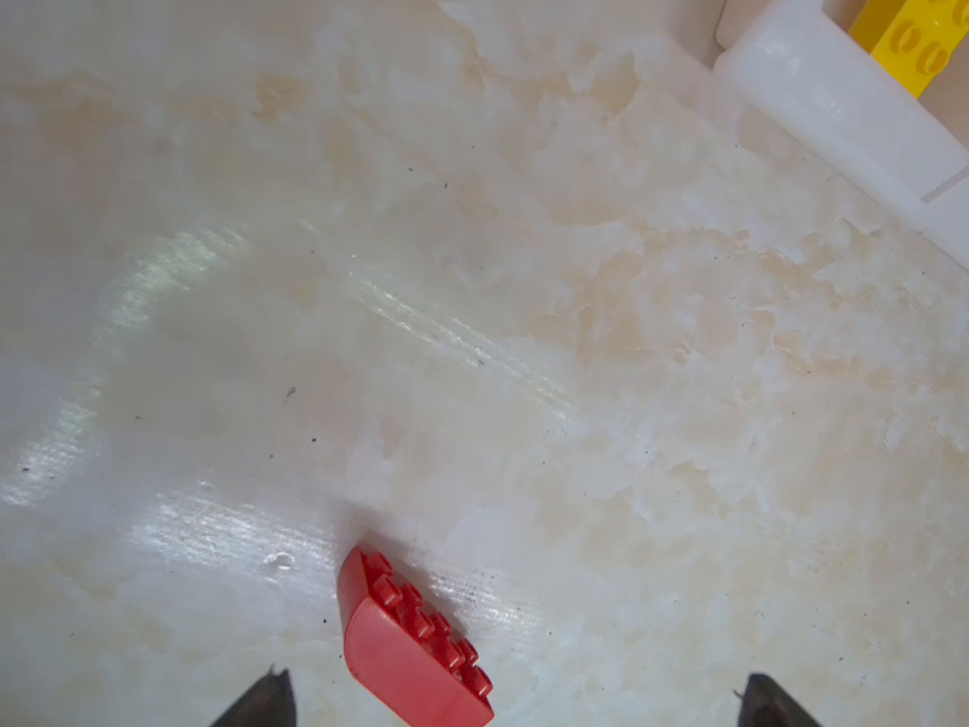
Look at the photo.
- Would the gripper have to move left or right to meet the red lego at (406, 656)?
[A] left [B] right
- A
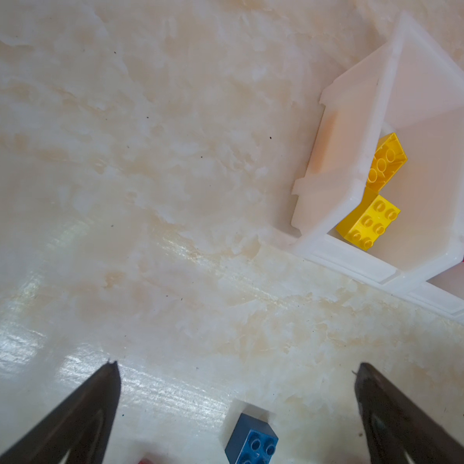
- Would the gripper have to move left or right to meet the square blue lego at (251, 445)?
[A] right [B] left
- A
